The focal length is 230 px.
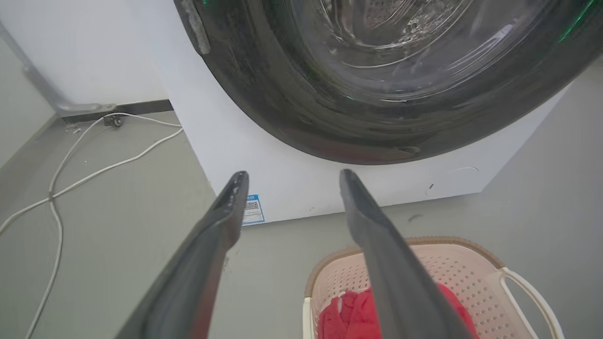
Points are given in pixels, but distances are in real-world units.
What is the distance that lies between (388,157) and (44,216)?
963mm

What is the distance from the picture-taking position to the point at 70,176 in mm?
755

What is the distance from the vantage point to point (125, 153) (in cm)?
82.3

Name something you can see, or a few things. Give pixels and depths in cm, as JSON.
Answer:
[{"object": "basket", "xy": [452, 263], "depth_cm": 39.5}]

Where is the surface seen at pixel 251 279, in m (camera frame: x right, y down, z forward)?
(-0.103, 0.257, 0.497)

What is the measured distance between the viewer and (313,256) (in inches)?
20.50

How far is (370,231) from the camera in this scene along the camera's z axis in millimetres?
71

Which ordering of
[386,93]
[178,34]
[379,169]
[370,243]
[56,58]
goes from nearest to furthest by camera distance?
[370,243] → [178,34] → [386,93] → [379,169] → [56,58]

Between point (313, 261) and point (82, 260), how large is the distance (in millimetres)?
574

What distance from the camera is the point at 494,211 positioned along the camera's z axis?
0.57 meters

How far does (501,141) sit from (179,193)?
0.81 m

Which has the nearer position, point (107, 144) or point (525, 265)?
point (525, 265)

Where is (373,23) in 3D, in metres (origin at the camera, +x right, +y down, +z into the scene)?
(0.097, -0.181, 0.297)

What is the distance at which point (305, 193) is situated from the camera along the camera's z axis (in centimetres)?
48.4

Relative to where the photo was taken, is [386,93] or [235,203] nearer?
[235,203]

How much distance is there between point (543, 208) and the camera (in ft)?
1.85

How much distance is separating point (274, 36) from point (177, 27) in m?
0.10

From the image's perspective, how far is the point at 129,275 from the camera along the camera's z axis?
20.36 inches
